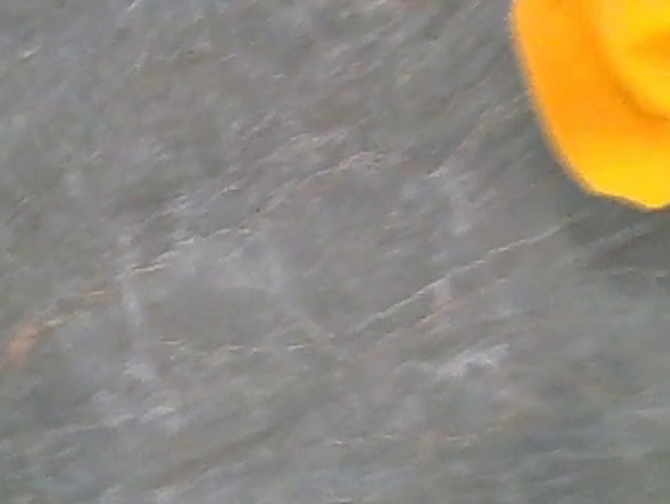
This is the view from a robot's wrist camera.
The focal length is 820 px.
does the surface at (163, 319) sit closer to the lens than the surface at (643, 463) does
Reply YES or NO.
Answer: NO.
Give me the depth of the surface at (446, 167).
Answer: 322mm.
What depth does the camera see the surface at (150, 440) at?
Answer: 340mm.
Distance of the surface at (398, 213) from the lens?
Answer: 325mm.
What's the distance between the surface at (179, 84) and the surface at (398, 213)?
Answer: 118mm.
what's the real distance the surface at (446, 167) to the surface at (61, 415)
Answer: 200mm.
